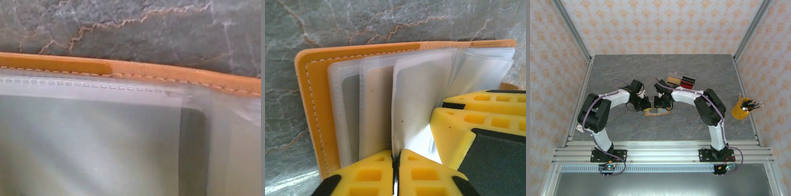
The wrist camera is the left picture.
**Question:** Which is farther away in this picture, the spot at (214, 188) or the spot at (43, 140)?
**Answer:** the spot at (43, 140)

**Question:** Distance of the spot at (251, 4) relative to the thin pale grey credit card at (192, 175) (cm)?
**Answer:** 4.1 centimeters

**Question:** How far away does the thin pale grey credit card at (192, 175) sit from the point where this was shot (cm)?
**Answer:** 8.2 centimeters

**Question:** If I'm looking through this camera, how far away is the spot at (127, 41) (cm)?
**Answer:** 9.0 centimeters

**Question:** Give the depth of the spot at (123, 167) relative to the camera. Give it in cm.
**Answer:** 9.0 centimeters

